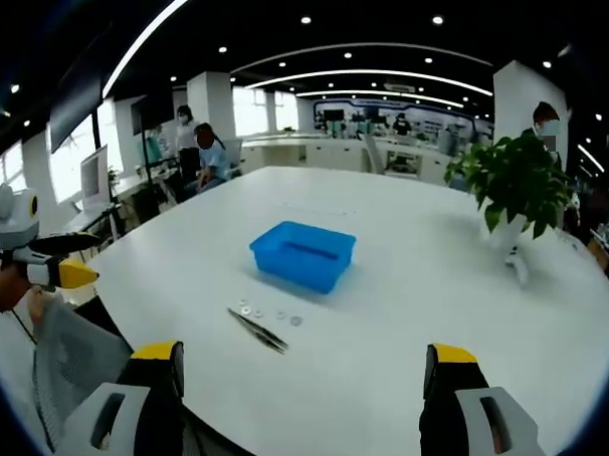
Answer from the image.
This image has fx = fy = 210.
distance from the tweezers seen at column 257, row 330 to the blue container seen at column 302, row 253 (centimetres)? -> 20.4 centimetres
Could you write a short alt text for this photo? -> A robot gripper faces a white table with a blue bin, tweezers and a few small round pieces in a bright office.
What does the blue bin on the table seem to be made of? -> The blue bin looks like it is made of plastic.
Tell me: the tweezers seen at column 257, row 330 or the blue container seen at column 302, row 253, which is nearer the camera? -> the tweezers
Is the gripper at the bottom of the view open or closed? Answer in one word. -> Open
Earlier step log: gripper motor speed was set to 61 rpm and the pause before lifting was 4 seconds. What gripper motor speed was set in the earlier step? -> The gripper motor speed was set to 61 rpm.
